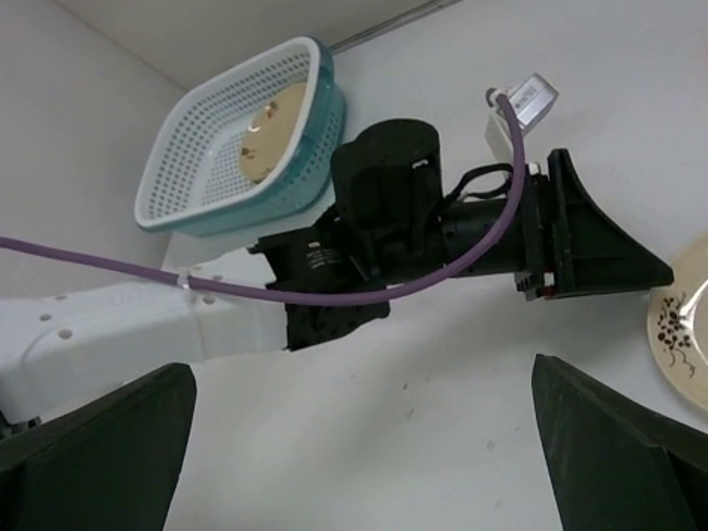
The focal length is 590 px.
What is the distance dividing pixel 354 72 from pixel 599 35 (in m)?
0.348

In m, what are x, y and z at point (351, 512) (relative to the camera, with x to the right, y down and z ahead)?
(-0.003, 0.228, 0.534)

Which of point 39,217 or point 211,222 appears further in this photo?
point 39,217

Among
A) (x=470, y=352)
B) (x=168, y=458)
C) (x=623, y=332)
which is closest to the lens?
(x=168, y=458)

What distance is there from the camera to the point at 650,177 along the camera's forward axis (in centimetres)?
47.7

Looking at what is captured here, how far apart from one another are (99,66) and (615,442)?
3.459ft

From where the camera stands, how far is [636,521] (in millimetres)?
85

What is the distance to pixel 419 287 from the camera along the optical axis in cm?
38.3

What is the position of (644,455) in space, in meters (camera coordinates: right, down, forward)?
(0.042, 0.028, 0.083)

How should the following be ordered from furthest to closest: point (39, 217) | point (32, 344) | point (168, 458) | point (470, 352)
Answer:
point (39, 217) > point (470, 352) > point (32, 344) > point (168, 458)

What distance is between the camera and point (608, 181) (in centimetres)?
50.1

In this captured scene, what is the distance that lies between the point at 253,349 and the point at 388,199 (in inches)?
5.24

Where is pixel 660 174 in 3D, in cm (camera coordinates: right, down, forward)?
(25.0, -7.5, 47.2)

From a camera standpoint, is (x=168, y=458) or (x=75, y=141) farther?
(x=75, y=141)

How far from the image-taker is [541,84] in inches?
16.45

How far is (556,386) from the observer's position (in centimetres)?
12.7

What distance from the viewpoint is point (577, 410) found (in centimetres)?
11.3

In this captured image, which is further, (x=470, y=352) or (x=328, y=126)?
(x=328, y=126)

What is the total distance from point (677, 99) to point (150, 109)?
837 mm

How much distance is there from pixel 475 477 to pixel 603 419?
0.404 m

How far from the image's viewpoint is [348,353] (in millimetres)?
617

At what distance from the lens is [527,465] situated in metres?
0.446

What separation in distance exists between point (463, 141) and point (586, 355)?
28.0 centimetres
